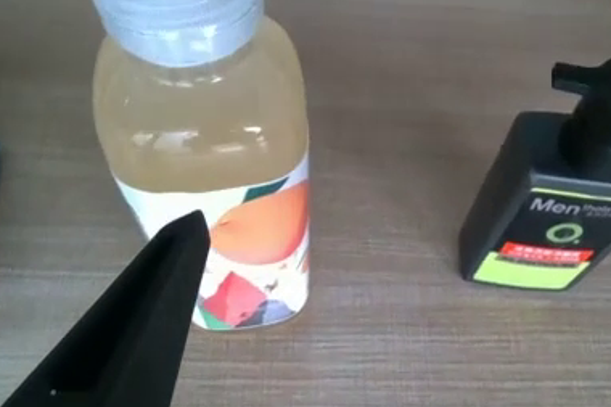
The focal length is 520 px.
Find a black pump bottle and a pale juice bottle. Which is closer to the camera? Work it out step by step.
Black pump bottle: pixel (555, 182), depth ≈ 20.7 cm
Pale juice bottle: pixel (205, 174), depth ≈ 16.2 cm
Depths: 16.2 < 20.7
Closer: pale juice bottle
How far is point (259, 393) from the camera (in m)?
0.253
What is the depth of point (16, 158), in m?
0.292
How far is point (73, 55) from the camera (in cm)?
33.1
